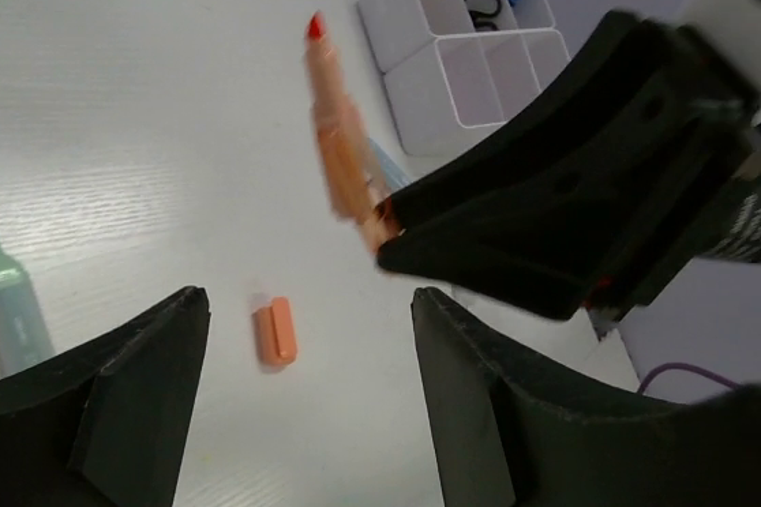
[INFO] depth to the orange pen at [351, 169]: 0.191 m
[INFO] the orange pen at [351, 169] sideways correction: 0.014 m to the right
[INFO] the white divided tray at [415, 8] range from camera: 0.512 m
